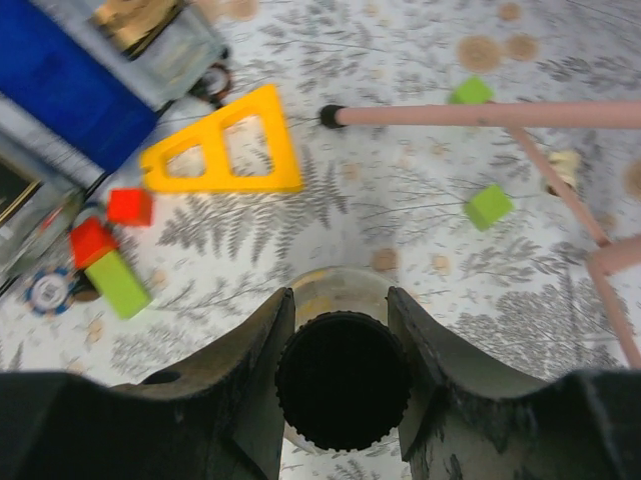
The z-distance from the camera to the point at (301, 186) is thirty-six centimetres.
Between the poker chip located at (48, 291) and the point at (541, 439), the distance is forty centimetres.
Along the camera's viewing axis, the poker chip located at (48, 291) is thirty-five centimetres out.
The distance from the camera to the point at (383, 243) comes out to thirty-five centimetres.
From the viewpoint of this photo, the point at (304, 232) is thirty-six centimetres away.
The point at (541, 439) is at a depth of four centimetres.
